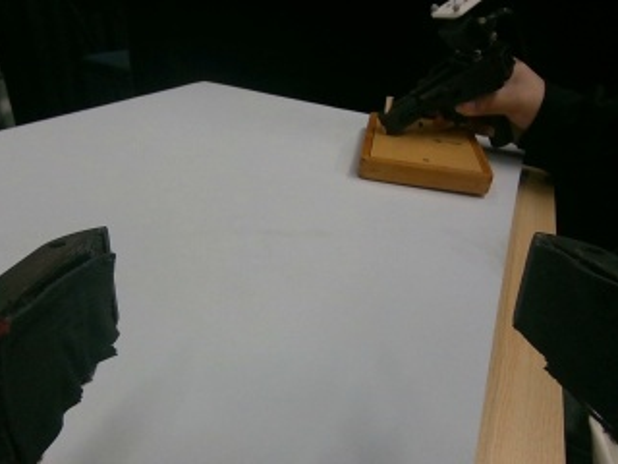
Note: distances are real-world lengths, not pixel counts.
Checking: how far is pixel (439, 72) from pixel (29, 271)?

approx. 0.473 meters

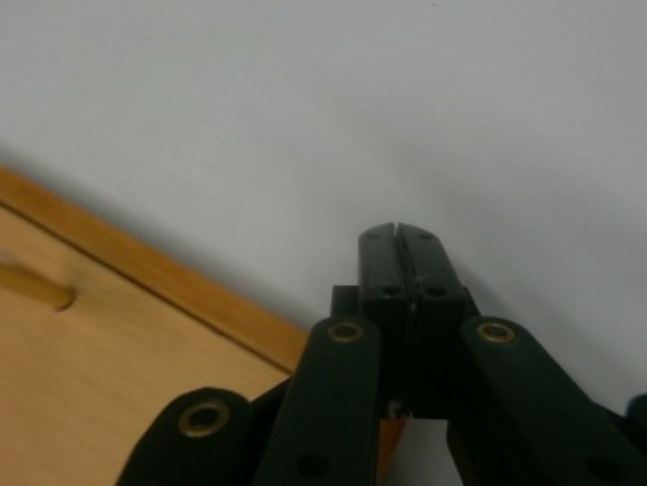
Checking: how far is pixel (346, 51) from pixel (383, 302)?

approx. 0.121 meters

